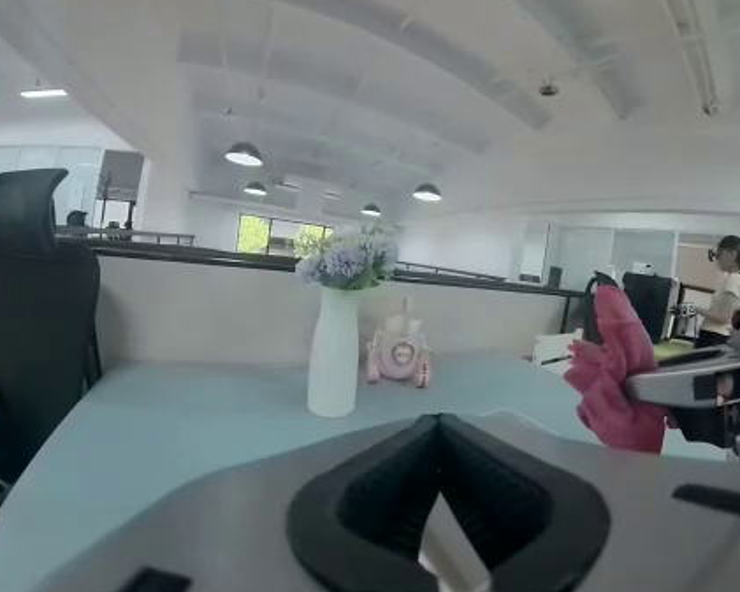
closer to camera (the surface at x=262, y=208 vs the surface at x=487, y=83): the surface at x=487, y=83
distance the surface at x=672, y=206 to the surface at x=227, y=143: 7.2 metres
which nearer the surface at x=406, y=155 vs the surface at x=672, y=206: the surface at x=672, y=206
